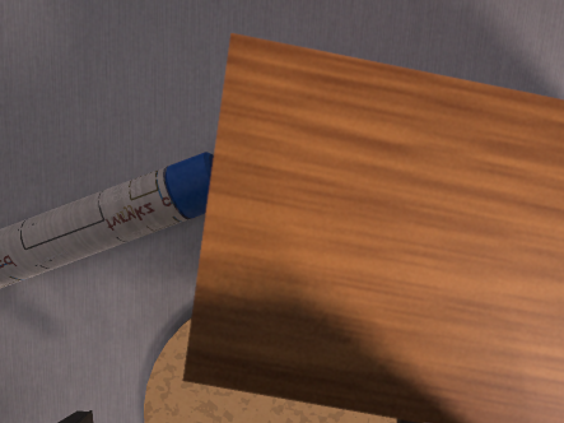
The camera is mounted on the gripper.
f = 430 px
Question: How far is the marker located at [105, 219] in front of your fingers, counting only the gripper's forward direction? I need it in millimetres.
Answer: 6 millimetres

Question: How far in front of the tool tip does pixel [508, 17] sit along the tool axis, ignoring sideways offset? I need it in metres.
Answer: 0.019 metres

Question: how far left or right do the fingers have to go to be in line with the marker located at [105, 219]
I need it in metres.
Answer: 0.038 metres left

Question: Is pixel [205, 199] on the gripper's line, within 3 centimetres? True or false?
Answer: False

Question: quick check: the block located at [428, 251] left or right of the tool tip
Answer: Right

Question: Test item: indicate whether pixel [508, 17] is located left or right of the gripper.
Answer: Right

